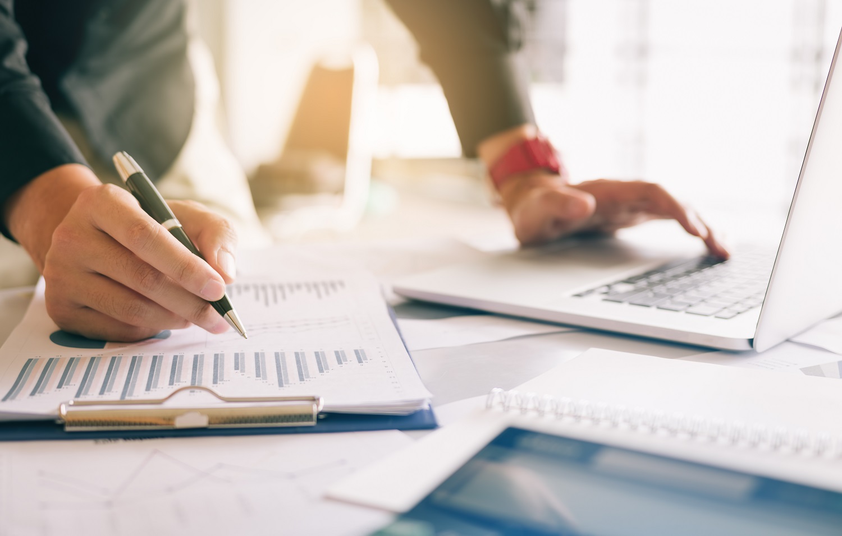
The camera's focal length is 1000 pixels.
Input: How far away does the laptop keyboard sit from the point where this was shot? Use m.
Output: 0.633 m
Input: Distance to the red watch at pixel x=525, y=160 exceeds distance to the spot at x=671, y=449 by how much? Use m.
Output: 0.453 m
Input: I'm trying to figure out if the black ballpoint pen at pixel x=166, y=220 or the metal clipboard clip is closer to the camera. Which?
Output: the metal clipboard clip
Input: What's the distance from my viewpoint to the spot at x=577, y=424? Use m.
Output: 0.422 m
Input: For this image, is the spot at x=154, y=259 less than 0.3 m away from the camera? Yes or no?
Output: no
Input: Estimate how far from the lens the spot at x=137, y=73 is. Use m.
Output: 0.975 m
Input: What distance separates the black ballpoint pen at pixel x=166, y=220 from the red watch at pixel x=525, y=160? Use m.
Output: 0.402 m
Input: What distance is there between the metal clipboard clip at pixel x=187, y=416 and the laptop keyboard at pixel x=695, y=285? Use m.
Output: 0.346 m
